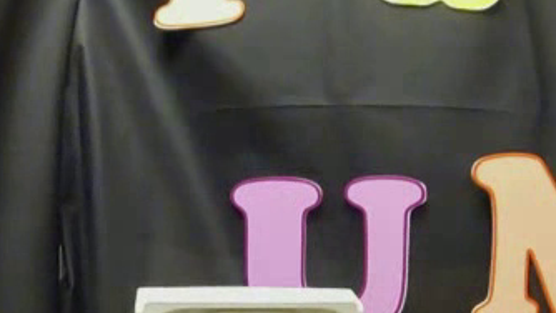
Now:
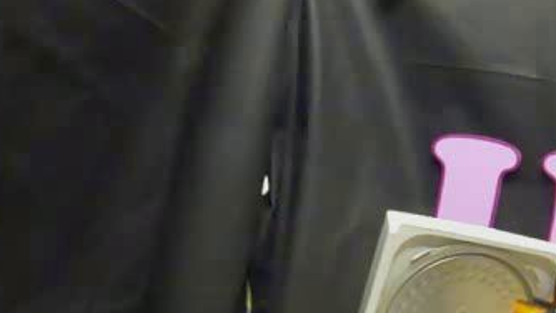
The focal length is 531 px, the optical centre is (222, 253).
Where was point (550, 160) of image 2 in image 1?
[353, 189]
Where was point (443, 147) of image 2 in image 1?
[242, 194]
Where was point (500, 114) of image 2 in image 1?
[297, 148]
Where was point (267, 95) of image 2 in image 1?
[43, 169]
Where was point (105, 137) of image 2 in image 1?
out of view
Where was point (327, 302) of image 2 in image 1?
out of view
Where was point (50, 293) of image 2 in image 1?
out of view
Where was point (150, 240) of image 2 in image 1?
out of view
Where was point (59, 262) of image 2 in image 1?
out of view
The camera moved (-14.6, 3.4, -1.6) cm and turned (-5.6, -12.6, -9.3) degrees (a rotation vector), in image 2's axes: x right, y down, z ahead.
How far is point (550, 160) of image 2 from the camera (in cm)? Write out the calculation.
In image 1: (353, 189)
Lens distortion: too large to triangulate
Estimated depth ≈ 75.3 cm
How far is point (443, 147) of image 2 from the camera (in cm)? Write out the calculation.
In image 1: (242, 194)
Lens distortion: too large to triangulate
Estimated depth ≈ 85.4 cm
